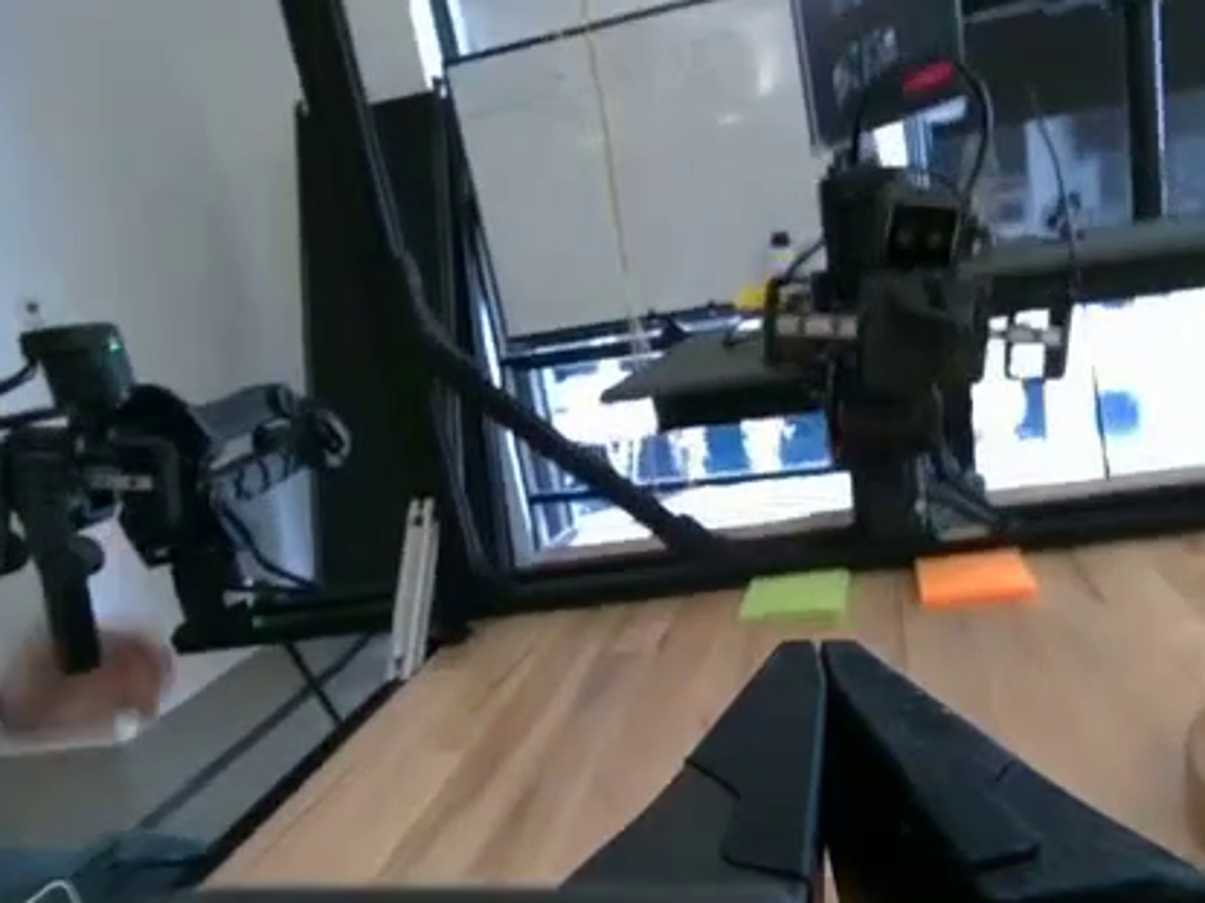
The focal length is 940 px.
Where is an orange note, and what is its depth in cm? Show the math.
Location: (977, 579)
Edges: (914, 584), (1033, 573)
Span in the image = sqrt((1033 - 914)^2 + (584 - 573)^2) = 120 px
Real span: about 8.3 cm
Depth = focal length * real span / span in the image = 940 * 8.3 / 120 = 65.0 cm
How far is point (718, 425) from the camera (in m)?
1.12
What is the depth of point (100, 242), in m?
2.65
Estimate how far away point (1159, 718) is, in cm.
46.7
